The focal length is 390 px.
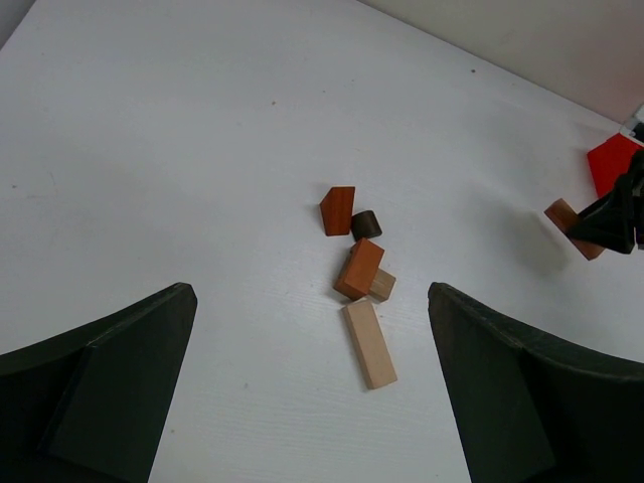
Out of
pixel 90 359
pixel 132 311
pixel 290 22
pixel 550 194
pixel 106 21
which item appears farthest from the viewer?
pixel 550 194

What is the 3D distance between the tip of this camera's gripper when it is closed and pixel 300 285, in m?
0.271

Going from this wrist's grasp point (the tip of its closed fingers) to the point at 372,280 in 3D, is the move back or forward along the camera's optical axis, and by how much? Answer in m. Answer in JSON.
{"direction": "forward", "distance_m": 0.268}

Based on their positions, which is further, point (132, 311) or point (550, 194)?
point (550, 194)

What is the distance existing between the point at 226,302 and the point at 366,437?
0.192 meters

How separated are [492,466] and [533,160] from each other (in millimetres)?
617

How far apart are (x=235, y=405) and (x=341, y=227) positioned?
0.214 m

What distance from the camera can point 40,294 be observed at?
33.8 centimetres

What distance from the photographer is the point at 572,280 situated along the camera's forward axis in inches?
21.64

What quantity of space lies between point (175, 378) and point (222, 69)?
43.8 cm

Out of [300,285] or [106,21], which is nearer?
[300,285]

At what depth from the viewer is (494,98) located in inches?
24.81

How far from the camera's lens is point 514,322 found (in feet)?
0.333

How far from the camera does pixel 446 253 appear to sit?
495mm

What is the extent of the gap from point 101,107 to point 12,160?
0.099m

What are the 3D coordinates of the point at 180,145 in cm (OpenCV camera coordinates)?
(-15.7, -11.1, 42.6)

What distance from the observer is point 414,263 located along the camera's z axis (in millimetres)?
474

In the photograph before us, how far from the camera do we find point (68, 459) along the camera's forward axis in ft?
0.259

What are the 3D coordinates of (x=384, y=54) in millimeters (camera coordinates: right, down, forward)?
(89, -285, 580)

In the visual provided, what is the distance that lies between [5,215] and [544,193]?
0.668m

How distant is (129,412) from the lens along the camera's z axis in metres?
0.102

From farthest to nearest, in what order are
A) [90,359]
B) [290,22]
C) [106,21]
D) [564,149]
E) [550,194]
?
[564,149] > [550,194] > [290,22] > [106,21] > [90,359]

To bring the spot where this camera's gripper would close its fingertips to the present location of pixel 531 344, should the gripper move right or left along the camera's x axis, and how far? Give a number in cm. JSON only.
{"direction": "right", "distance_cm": 5.1}

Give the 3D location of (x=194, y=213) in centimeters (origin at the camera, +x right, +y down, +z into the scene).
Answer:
(-13.4, -3.5, 40.6)

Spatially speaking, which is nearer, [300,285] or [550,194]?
[300,285]

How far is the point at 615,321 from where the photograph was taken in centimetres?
55.0

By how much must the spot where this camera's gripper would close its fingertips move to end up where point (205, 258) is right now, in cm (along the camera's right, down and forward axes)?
(-11.4, -0.5, 24.5)
